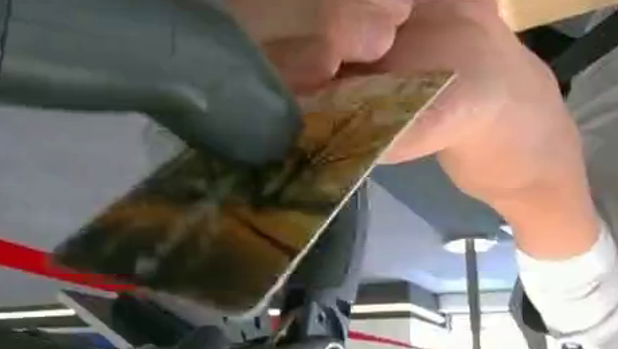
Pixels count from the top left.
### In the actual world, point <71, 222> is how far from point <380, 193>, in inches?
roughly 86.0 in

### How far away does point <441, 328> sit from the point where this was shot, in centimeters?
roughly 612.8 cm

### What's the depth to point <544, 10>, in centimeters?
roughly 52.2 cm

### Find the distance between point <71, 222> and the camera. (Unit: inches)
roughly 156.9 in

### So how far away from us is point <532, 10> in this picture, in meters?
roughly 0.522 m

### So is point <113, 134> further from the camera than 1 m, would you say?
yes

